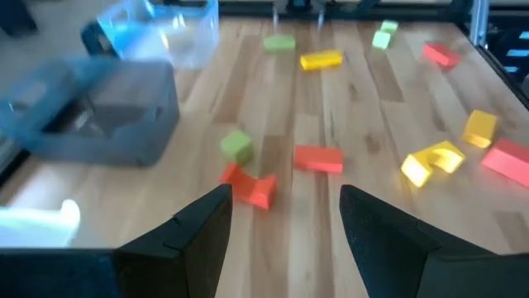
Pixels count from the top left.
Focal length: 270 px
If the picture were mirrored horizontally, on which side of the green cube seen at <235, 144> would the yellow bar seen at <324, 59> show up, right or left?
Left
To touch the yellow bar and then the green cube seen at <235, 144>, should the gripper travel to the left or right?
Left
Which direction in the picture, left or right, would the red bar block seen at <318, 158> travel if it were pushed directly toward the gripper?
Left
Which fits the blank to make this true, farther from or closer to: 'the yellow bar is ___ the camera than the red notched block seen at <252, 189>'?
Farther from
